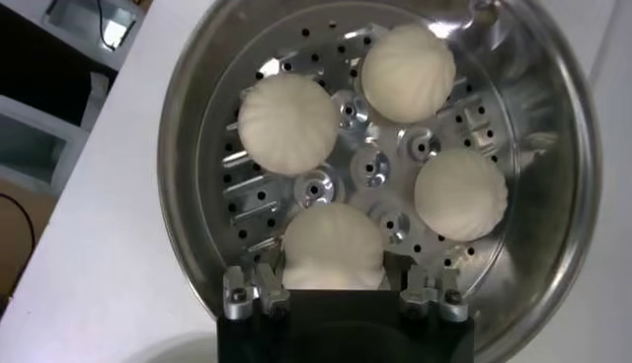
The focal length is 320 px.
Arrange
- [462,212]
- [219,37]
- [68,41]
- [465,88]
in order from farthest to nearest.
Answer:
[68,41], [465,88], [462,212], [219,37]

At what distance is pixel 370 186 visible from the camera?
27.2 centimetres

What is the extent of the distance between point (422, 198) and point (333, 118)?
9.6 centimetres

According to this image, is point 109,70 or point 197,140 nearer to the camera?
point 197,140

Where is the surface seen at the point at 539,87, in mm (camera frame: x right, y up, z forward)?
(163, 71, 237)

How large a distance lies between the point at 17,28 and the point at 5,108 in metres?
0.275

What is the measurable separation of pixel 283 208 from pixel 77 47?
32.37 inches

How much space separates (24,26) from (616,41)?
1051 mm

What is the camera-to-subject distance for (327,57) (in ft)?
0.888

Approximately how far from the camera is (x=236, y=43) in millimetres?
237

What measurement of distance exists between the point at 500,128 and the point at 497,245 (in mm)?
97

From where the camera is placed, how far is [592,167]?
8.70 inches

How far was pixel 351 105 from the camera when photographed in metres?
0.270

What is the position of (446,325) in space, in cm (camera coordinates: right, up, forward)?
(5.7, -6.3, 14.3)

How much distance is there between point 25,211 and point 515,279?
1086mm

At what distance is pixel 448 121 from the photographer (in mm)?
274

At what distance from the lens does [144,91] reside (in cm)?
39.0

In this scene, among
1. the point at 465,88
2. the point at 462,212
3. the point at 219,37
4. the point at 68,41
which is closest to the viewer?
the point at 219,37

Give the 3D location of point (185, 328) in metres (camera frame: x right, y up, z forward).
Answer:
(-0.162, -0.176, 0.386)

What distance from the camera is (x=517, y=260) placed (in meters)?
0.237

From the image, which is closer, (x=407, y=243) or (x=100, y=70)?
(x=407, y=243)

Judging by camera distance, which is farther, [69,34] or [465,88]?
[69,34]

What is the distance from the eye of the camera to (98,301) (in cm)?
37.4
